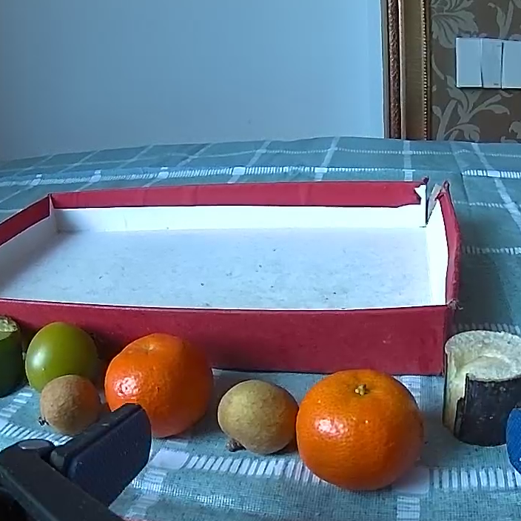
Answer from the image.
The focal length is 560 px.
Toward which side of the frame must the small orange at pixel (357, 432) be moved to get to the brown round fruit at pixel (254, 412)? Say left or right. Answer in JSON.
Answer:
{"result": "left"}
The red box at pixel (345, 272) is fixed in place; which horizontal direction should the brown round fruit at pixel (254, 412) be shifted to reach it? Answer in JSON.
Answer:
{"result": "right"}
Can you confirm whether the small orange at pixel (357, 432) is narrower than 70 millimetres? Answer in JSON.
Answer:
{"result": true}
For the brown round fruit at pixel (254, 412) to reach the red box at pixel (345, 272), which vertical direction in the image does it need to move? Answer in JSON.
Answer:
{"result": "up"}
Depth from the camera, the red box at pixel (345, 272) as reference: is the small orange at pixel (357, 432) farther or closer? Answer in JSON.
Answer:
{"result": "closer"}
Does sliding the red box at pixel (345, 272) across to the brown round fruit at pixel (254, 412) bring it closer to the camera or take it farther from the camera? Answer in JSON.
Answer:
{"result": "closer"}
The small orange at pixel (357, 432) stays where it is. Does the red box at pixel (345, 272) need to move up or down in the image to get there? Answer in JSON.
Answer:
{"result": "down"}
